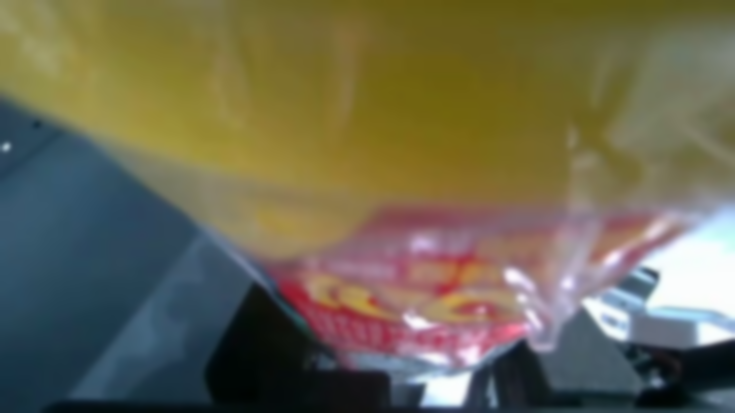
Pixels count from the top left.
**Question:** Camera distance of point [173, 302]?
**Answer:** Maybe 239 mm.

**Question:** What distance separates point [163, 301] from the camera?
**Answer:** Close to 236 mm.

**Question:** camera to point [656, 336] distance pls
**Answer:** Its depth is about 397 mm.

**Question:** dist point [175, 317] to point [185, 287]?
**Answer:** About 21 mm apart.

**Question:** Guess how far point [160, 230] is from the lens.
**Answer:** It's about 262 mm away.

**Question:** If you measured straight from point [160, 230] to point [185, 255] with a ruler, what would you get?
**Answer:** About 26 mm apart.

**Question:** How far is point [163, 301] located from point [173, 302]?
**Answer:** Estimated: 5 mm.

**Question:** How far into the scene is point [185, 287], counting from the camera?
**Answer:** Maybe 247 mm.

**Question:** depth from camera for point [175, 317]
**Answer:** Somewhere near 234 mm.

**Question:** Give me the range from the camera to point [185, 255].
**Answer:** The camera is 259 mm from point [185, 255].

